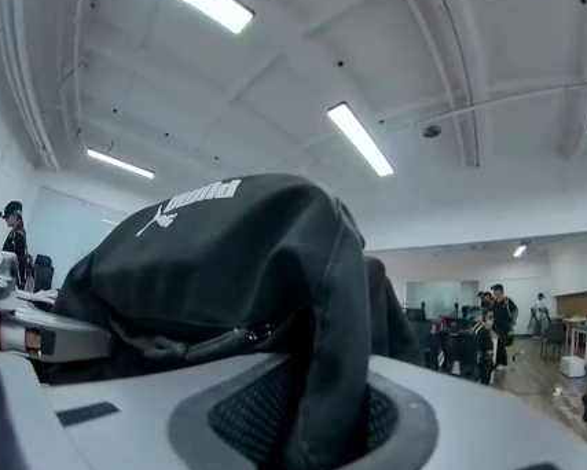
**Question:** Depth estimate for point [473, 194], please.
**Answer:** About 2.44 m.

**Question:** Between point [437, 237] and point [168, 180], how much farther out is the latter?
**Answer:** Depth difference is 1.39 m.

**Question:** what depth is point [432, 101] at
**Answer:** 2.02 m.

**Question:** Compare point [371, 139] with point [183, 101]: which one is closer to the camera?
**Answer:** point [371, 139]

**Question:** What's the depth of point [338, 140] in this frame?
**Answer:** Its depth is about 3.15 m.

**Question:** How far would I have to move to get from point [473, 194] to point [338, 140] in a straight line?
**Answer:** approx 2.27 m

